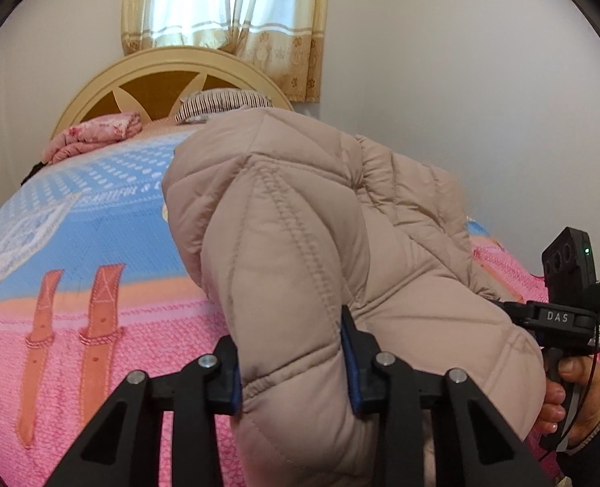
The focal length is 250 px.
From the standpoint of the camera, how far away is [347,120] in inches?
75.74

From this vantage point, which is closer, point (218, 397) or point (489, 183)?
point (218, 397)

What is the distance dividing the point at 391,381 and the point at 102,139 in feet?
4.546

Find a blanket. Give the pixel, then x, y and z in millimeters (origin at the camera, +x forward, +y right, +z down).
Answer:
(101, 233), at (391, -410, -24)

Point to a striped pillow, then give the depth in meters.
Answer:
[222,101], 1.253 meters

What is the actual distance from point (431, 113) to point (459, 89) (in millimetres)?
282

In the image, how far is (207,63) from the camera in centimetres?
123.9

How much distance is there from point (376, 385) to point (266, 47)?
1.941 meters

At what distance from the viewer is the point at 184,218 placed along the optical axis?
0.114m

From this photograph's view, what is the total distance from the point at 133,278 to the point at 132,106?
1.566 m

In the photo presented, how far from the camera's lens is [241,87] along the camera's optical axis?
143.6 centimetres

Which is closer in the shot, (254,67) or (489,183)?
(489,183)

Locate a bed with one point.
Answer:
(81,326)

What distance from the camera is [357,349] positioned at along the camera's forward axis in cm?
8.1

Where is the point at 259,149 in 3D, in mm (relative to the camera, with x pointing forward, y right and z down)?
(107, -18, -43)

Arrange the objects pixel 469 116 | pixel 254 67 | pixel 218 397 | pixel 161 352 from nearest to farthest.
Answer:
pixel 218 397 < pixel 161 352 < pixel 469 116 < pixel 254 67

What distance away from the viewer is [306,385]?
0.229 feet

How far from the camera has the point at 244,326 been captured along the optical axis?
0.079 metres

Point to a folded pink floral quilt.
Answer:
(97, 134)

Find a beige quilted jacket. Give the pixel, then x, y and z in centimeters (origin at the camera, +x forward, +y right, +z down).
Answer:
(303, 233), at (9.4, 0.1, -0.4)

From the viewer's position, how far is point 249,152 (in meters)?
0.104

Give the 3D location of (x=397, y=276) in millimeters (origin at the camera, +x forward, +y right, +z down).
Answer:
(158, 66, 22)
